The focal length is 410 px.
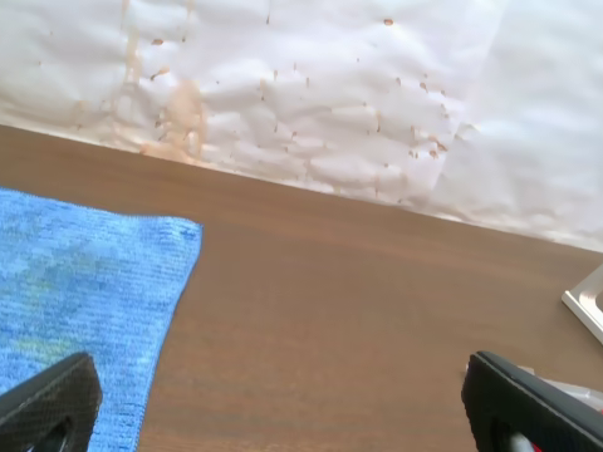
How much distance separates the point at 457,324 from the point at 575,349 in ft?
0.428

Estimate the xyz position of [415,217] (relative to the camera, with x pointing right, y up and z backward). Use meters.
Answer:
(0.172, 0.012, -0.634)

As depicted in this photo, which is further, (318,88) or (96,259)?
(318,88)

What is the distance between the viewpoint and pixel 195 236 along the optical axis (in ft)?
1.392

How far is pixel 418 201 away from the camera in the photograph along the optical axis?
65.4cm

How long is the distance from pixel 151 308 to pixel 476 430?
289 mm

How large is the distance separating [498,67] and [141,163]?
0.508 m

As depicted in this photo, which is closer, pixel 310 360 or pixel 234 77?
pixel 310 360

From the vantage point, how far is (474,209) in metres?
0.667

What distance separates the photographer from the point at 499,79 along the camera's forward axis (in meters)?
0.580

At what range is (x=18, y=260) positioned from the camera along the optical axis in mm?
332

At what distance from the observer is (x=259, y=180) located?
2.007ft

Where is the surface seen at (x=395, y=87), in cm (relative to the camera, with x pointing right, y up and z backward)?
(12.8, 19.2, -57.4)

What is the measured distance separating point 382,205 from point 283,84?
0.776 feet

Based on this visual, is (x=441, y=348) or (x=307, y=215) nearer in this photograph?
(x=441, y=348)

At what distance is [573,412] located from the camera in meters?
0.068

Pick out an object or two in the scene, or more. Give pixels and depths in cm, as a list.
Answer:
- cloth (4,301): 29.2 cm
- pale wall (382,102): 58.1 cm

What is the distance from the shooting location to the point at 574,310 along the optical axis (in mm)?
504
